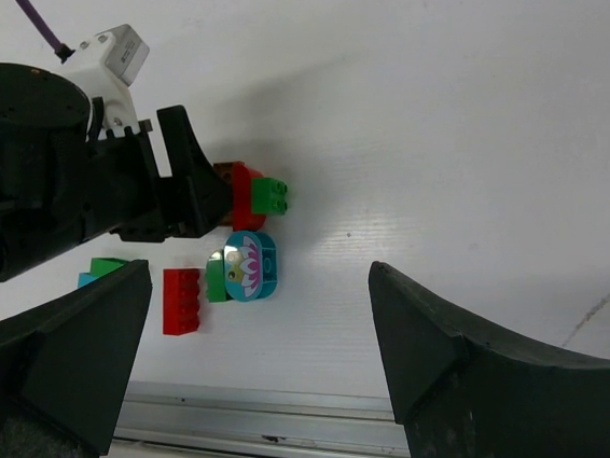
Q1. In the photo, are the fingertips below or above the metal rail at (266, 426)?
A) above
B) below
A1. A

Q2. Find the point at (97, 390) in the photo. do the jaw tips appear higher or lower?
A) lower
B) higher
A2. B

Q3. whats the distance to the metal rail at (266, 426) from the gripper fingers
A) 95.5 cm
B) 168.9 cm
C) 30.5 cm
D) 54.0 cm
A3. C

